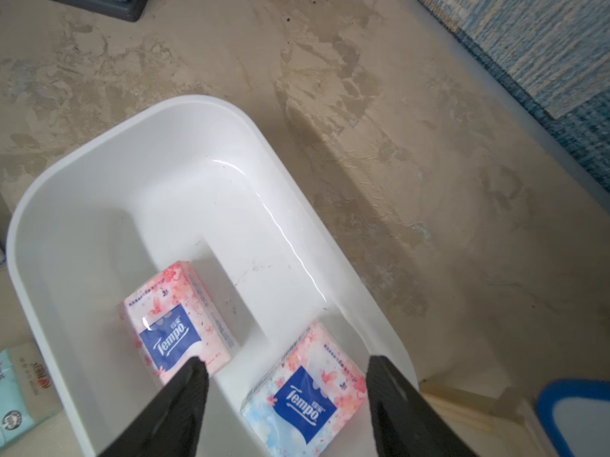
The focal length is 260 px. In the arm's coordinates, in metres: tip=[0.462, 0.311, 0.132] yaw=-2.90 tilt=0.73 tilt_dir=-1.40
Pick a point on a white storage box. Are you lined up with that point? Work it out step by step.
White storage box: at (181, 187)
Where the gripper would land if lowered vertically: (280, 334)
Error right in the image ≈ -0.089 m
Error up in the image ≈ 0.112 m
Image right, in the arm's axes = (cos(yaw), sin(yaw)) = (cos(-2.90), sin(-2.90)) = (-0.971, -0.239)
Image up, in the arm's axes = (-sin(yaw), cos(yaw)) = (0.239, -0.971)
Move = error right × image right + error up × image up = -0.089 × (-0.971, -0.239) + 0.112 × (0.239, -0.971) = (0.113, -0.087) m
Goal = tip + move = (0.462, 0.311) + (0.113, -0.087) = (0.575, 0.224) m
Length of the move = √(0.113² + (-0.087)²) = 0.143 m
Lined up (within 0.02 m)? 0.143 ≥ 0.02, so no
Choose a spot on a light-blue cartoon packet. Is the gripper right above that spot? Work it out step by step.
Light-blue cartoon packet: at (3, 398)
Where the gripper would land if lowered vertically: (280, 334)
Error right in the image ≈ -0.182 m
Error up in the image ≈ -0.035 m
Image right, in the arm's axes = (cos(yaw), sin(yaw)) = (cos(-2.90), sin(-2.90)) = (-0.971, -0.239)
Image up, in the arm's axes = (-sin(yaw), cos(yaw)) = (0.239, -0.971)
Move = error right × image right + error up × image up = -0.182 × (-0.971, -0.239) + (-0.035) × (0.239, -0.971) = (0.168, 0.077) m
Goal = tip + move = (0.462, 0.311) + (0.168, 0.077) = (0.630, 0.388) m
Length of the move = √(0.168² + 0.077²) = 0.185 m
Lined up (within 0.02 m)? 0.185 ≥ 0.02, so no
